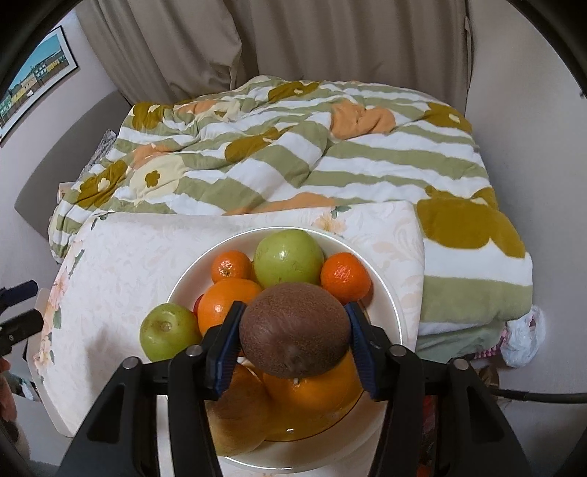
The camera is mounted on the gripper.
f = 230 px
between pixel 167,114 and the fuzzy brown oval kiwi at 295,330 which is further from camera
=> pixel 167,114
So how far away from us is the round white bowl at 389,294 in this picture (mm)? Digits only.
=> 147
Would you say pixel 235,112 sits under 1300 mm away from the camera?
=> yes
